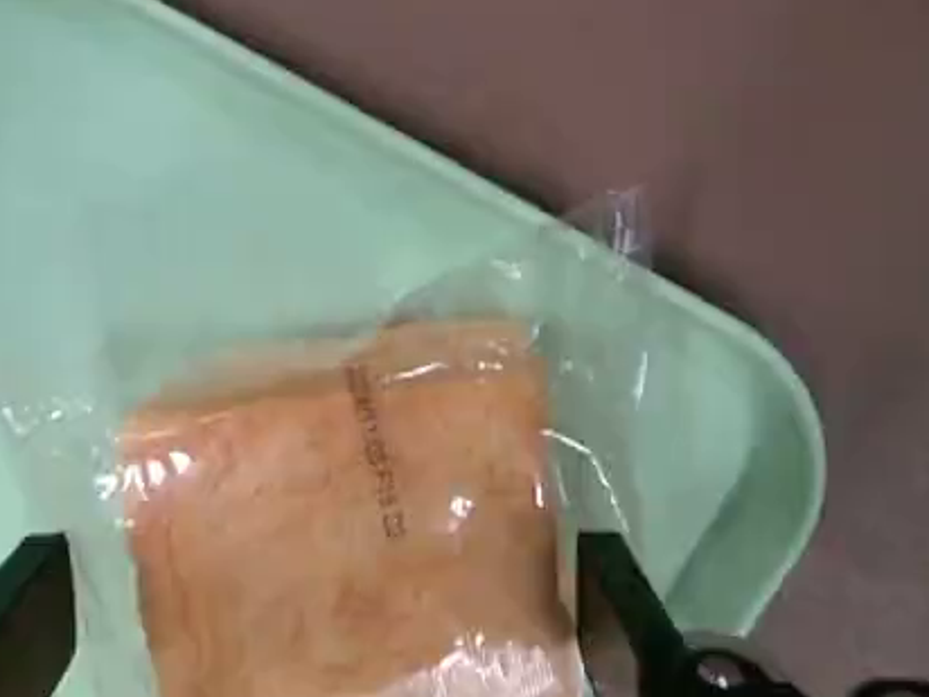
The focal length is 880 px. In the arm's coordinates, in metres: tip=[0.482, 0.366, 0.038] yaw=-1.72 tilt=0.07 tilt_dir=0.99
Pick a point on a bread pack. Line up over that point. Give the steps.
Bread pack: pixel (355, 533)
Spot straight below the gripper: (331, 539)
Gap right in the image ≈ 0.005 m
Gap up in the image ≈ 0.005 m
Image right, in the arm's axes = (cos(yaw), sin(yaw)) = (cos(-1.72), sin(-1.72)) = (-0.149, -0.989)
Image up, in the arm's axes = (-sin(yaw), cos(yaw)) = (0.989, -0.149)
Move = gap right * image right + gap up * image up = 0.005 * (-0.149, -0.989) + 0.005 * (0.989, -0.149) = (0.004, -0.006) m
Target = tip + move = (0.482, 0.366) + (0.004, -0.006) = (0.486, 0.360) m
Length of the move = sqrt(0.004^2 + (-0.006)^2) = 0.007 m
Lined up to begin with (within 0.02 m)? 0.007 < 0.02, so yes
